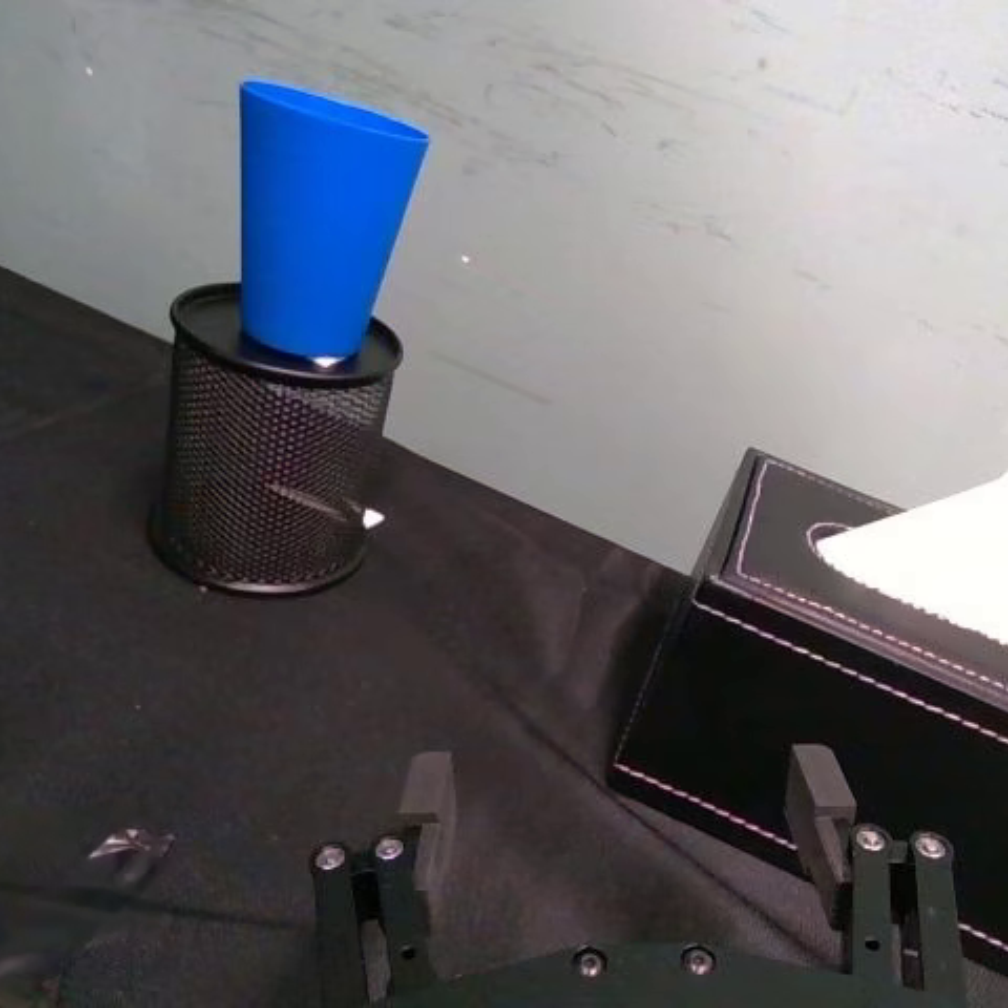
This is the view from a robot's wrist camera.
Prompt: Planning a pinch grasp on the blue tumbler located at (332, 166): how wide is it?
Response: 5.0 cm

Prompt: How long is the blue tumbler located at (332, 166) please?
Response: 9.4 cm

